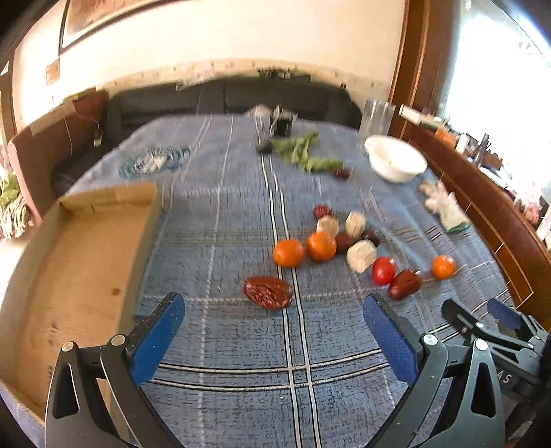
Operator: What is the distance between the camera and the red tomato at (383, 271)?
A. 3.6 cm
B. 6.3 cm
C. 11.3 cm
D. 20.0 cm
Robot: D. 20.0 cm
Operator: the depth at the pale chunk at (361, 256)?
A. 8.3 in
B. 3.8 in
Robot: A. 8.3 in
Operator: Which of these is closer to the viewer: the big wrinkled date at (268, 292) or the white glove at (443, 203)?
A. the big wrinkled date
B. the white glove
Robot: A. the big wrinkled date
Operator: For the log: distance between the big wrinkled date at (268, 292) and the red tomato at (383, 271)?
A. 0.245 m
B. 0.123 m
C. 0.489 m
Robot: B. 0.123 m
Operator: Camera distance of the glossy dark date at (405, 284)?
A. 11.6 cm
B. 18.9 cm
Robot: B. 18.9 cm
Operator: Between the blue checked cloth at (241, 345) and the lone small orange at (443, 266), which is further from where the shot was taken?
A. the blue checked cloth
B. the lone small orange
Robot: B. the lone small orange
